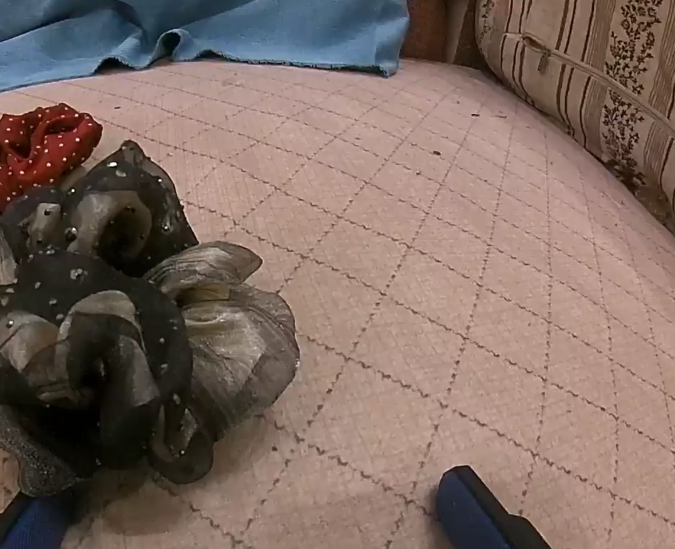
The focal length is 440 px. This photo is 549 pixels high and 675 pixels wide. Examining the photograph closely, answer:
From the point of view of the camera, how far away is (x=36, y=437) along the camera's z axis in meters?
0.072

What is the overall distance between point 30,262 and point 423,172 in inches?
8.40

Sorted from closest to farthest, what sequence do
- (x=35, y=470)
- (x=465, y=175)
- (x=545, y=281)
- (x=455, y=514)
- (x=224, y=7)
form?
(x=35, y=470) → (x=455, y=514) → (x=545, y=281) → (x=465, y=175) → (x=224, y=7)

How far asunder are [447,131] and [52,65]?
36.1 centimetres

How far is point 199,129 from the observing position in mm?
246

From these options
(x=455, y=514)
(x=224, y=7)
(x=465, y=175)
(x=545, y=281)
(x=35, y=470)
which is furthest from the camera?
(x=224, y=7)

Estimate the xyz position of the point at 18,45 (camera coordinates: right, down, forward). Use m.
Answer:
(-0.300, -0.252, 0.311)

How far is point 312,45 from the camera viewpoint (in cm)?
40.5

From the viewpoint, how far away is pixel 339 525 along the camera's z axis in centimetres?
9.8

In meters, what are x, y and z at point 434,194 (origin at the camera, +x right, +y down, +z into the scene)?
(0.053, -0.044, 0.232)

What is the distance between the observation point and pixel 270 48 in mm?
393

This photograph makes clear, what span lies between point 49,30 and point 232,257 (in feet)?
1.330

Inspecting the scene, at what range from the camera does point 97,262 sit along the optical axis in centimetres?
8.7

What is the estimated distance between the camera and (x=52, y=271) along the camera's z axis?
0.081 metres

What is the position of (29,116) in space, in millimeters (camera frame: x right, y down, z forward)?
(-158, -94, 182)

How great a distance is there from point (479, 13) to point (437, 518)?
59.1cm

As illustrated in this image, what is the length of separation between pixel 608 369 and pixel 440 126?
8.53 inches

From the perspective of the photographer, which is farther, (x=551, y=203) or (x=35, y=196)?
(x=551, y=203)

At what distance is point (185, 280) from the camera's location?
10.5cm

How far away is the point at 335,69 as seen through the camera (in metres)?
0.384

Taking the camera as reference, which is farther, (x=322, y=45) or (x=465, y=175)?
(x=322, y=45)

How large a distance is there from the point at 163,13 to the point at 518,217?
0.385m

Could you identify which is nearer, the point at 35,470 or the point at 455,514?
the point at 35,470
